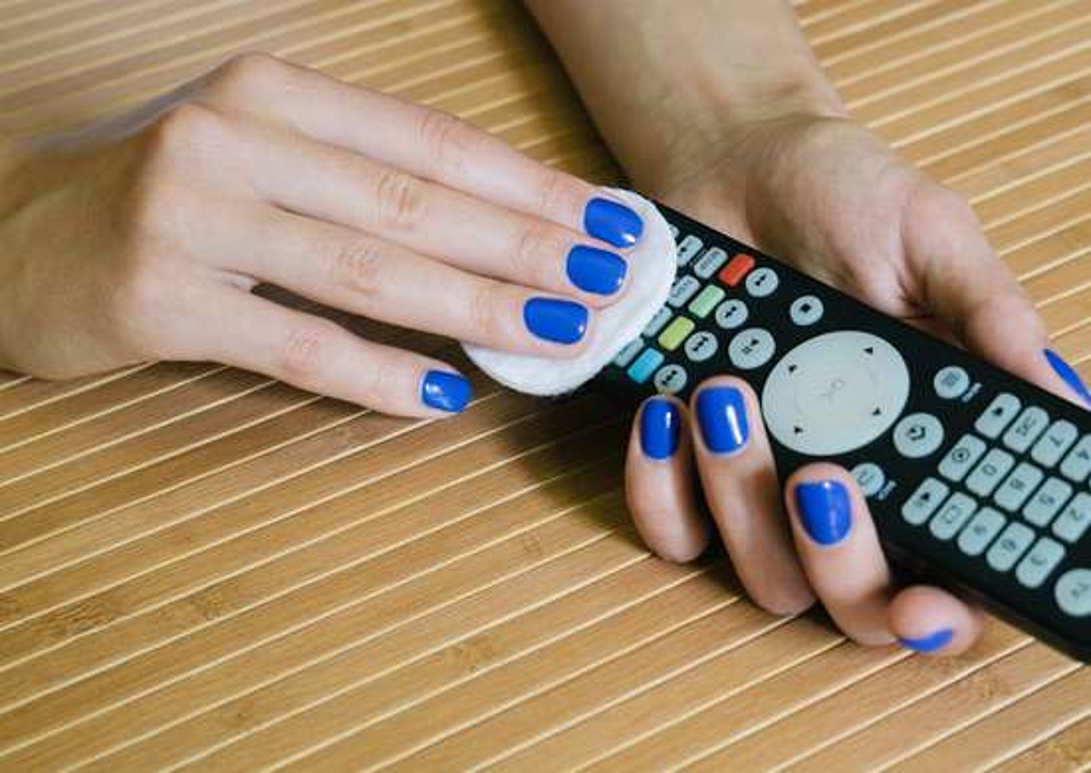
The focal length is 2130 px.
State how much farther from the camera the point at (604, 159) is than the remote control button at pixel (836, 393). (Unit: mm)
95 millimetres
What's the spatial distance between the remote control button at pixel (836, 393) and the white cotton round at pixel (604, 322), in mm?
52 millimetres
Looking at this photo, is the point at (895, 66) or the point at (550, 524) farther from where the picture was taken?
the point at (895, 66)
At what distance from the camera does the white cotton round appear, in mm?
436 millimetres
How far into the scene is the point at (693, 490), counting from the camera, in mm?
414 millimetres
